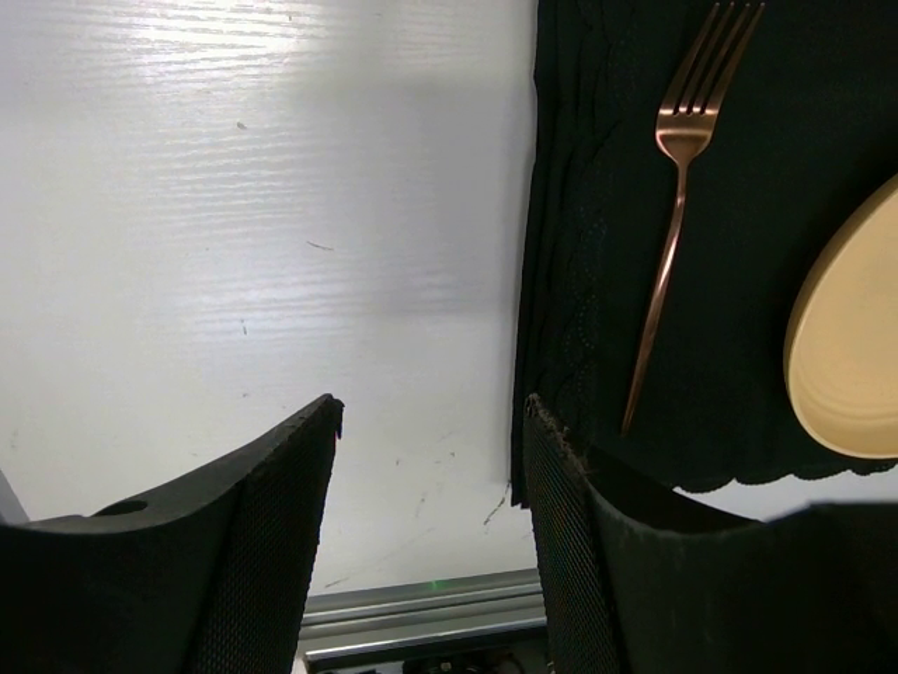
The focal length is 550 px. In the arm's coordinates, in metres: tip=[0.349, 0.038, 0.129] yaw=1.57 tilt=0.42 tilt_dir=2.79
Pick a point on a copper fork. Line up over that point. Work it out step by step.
Copper fork: pixel (691, 106)
Spot straight below the gripper: (399, 258)
Offset right in the image ~ 0.123 m
Offset up in the image ~ 0.065 m
Image right, in the arm's axes = (cos(yaw), sin(yaw)) = (cos(1.57), sin(1.57)) = (0.001, 1.000)
Image up, in the arm's axes = (-sin(yaw), cos(yaw)) = (-1.000, 0.001)
Move = offset right * image right + offset up * image up = 0.123 * (0.001, 1.000) + 0.065 * (-1.000, 0.001) = (-0.065, 0.123) m
New position = tip + move = (0.349, 0.038) + (-0.065, 0.123) = (0.284, 0.161) m
Length of the move = sqrt((-0.065)**2 + 0.123**2) = 0.139 m
Already lined up (within 0.02 m)? 0.139 >= 0.02, so no
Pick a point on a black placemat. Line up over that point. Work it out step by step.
Black placemat: pixel (803, 148)
Spot straight below the gripper: (399, 258)
Offset right in the image ~ 0.183 m
Offset up in the image ~ 0.046 m
Image right, in the arm's axes = (cos(yaw), sin(yaw)) = (cos(1.57), sin(1.57)) = (0.001, 1.000)
Image up, in the arm's axes = (-sin(yaw), cos(yaw)) = (-1.000, 0.001)
Move = offset right * image right + offset up * image up = 0.183 * (0.001, 1.000) + 0.046 * (-1.000, 0.001) = (-0.046, 0.183) m
New position = tip + move = (0.349, 0.038) + (-0.046, 0.183) = (0.303, 0.221) m
Length of the move = sqrt((-0.046)**2 + 0.183**2) = 0.189 m
Already lined up (within 0.02 m)? 0.189 >= 0.02, so no
